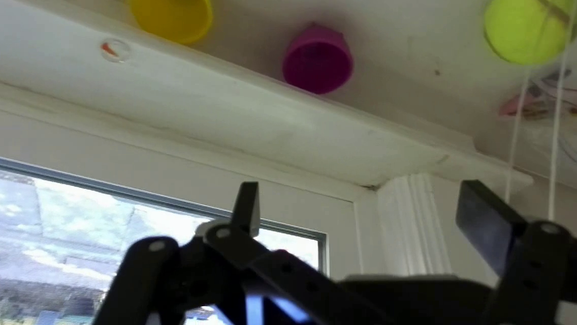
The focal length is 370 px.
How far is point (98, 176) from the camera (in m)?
0.282
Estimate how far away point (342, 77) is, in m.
0.320
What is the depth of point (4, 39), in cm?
24.6
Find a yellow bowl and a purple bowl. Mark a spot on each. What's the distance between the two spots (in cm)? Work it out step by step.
Yellow bowl: pixel (169, 2), depth ~ 28.8 cm
Purple bowl: pixel (319, 62), depth ~ 33.5 cm
Difference in the image plane ~ 12.4 cm
Depth difference = 33.5 - 28.8 = 4.7 cm
Distance = sqrt(difference in the image plane**2 + depth difference**2) = sqrt(12.4**2 + 4.7**2) = 13.3 cm
